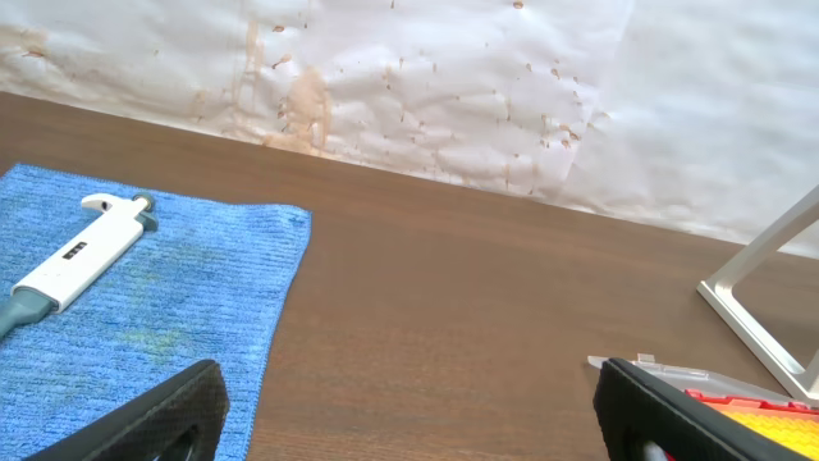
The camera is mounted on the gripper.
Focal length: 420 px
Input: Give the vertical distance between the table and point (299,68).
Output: 4.5 in
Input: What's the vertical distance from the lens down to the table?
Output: 9.6 in
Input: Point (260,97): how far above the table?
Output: 2.6 in
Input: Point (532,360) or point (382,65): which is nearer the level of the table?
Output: Point (532,360)
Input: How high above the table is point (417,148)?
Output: 1.6 in
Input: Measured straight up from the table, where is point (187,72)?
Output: 3.1 in
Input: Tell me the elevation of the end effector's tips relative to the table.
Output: 6.5 in
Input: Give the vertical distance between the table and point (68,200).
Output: 0.0 in
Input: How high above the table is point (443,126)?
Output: 3.1 in
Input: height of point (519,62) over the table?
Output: 7.2 in
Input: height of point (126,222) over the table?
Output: 0.8 in
